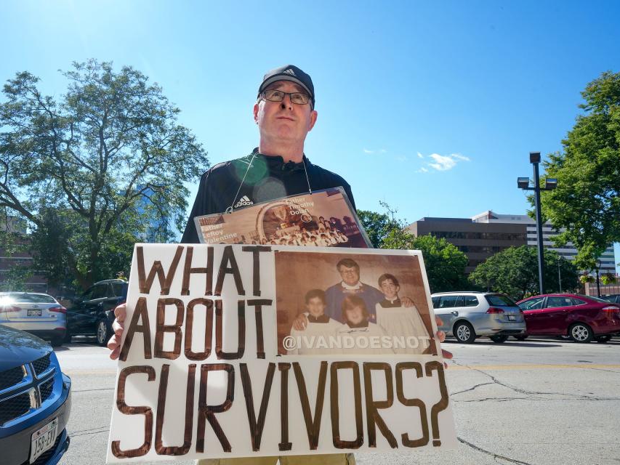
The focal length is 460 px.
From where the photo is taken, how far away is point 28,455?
2645mm

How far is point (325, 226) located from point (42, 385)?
250 cm

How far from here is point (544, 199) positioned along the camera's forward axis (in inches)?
822

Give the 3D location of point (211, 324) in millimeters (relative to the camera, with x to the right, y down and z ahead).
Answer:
(-360, 337, 1669)

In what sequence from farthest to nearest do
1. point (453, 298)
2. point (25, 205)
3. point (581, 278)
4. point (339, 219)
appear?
point (581, 278)
point (25, 205)
point (453, 298)
point (339, 219)

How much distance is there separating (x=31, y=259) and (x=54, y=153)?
5837 millimetres

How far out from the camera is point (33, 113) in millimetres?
22183

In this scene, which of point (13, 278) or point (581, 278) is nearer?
point (13, 278)

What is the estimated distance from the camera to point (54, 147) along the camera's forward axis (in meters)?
22.1

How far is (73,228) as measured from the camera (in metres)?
22.8

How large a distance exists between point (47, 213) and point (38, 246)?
1.66 meters

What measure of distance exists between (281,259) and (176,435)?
72 centimetres

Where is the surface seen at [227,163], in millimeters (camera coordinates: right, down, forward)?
(-387, -320, 2124)

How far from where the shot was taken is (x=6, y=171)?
72.0 ft

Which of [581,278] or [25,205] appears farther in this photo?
[581,278]

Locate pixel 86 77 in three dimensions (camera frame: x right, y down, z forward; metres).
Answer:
(-11.55, -8.03, 23.43)

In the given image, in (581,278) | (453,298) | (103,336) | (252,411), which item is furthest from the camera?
(581,278)

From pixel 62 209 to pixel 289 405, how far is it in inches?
970

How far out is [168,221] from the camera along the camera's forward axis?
25362 mm

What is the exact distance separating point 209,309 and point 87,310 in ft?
38.3

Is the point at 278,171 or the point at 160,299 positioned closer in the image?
the point at 160,299

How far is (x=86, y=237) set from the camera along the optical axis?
22.8m

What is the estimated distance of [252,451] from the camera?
4.99 ft
